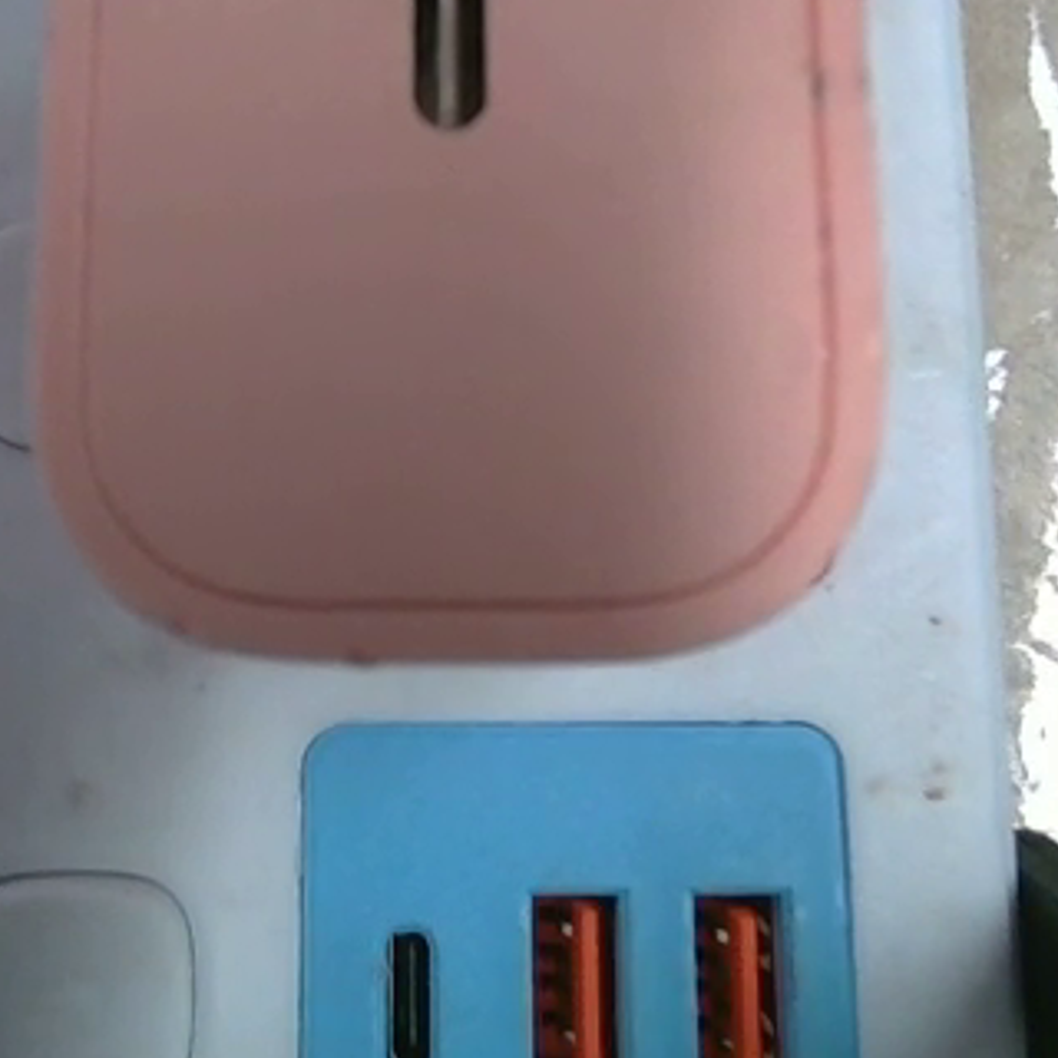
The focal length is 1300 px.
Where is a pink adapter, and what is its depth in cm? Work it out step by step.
Pixel: (457, 239)
Edge pixels: (44, 162), (871, 162)
Apparent span = 871 - 44 = 827 px
Real span ≈ 3.6 cm
Depth = focal length * real span / apparent span = 1300 * 3.6 / 827 = 5.7 cm
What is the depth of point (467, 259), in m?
0.056
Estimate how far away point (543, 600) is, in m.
0.055
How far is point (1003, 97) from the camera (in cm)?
12.9
